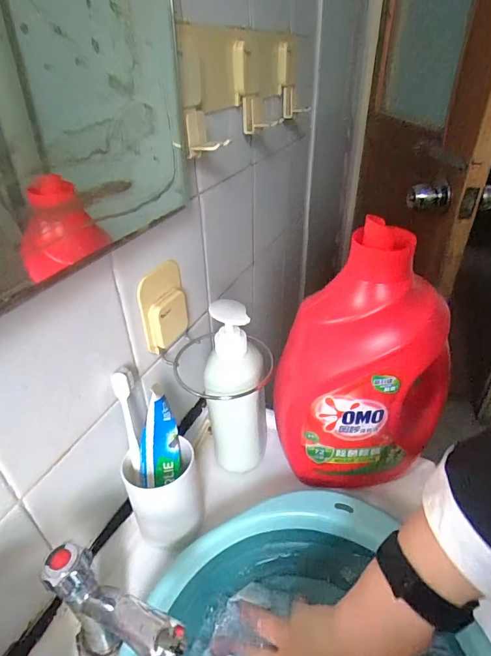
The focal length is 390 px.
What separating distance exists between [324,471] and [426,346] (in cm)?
19.0

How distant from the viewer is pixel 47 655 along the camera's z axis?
33.9 cm

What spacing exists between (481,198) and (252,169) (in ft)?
1.716

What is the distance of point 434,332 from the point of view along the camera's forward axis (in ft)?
1.118

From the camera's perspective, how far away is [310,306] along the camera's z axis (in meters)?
0.369

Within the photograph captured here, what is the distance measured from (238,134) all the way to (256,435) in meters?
0.402

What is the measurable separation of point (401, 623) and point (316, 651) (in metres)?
0.097

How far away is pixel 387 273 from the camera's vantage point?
321 millimetres

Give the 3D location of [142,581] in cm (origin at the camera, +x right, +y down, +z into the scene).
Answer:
(-10.3, 25.6, 39.1)

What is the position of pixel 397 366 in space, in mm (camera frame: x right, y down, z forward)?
(136, 35, 347)

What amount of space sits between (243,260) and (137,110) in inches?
15.13

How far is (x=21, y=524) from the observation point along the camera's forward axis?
0.312m

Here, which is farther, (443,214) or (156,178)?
(443,214)

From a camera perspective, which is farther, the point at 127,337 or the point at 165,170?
the point at 127,337

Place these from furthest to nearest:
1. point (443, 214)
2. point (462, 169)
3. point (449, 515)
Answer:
point (443, 214)
point (462, 169)
point (449, 515)

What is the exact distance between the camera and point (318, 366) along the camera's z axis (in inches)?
14.13

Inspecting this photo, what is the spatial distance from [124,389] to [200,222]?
211 millimetres

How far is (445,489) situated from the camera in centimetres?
26.3

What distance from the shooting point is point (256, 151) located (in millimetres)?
583

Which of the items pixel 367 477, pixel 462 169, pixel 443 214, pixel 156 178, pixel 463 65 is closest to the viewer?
pixel 156 178

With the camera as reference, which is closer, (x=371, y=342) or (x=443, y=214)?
(x=371, y=342)

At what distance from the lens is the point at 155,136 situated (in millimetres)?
310

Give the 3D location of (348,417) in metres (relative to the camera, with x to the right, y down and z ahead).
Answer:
(0.102, 0.089, 0.386)
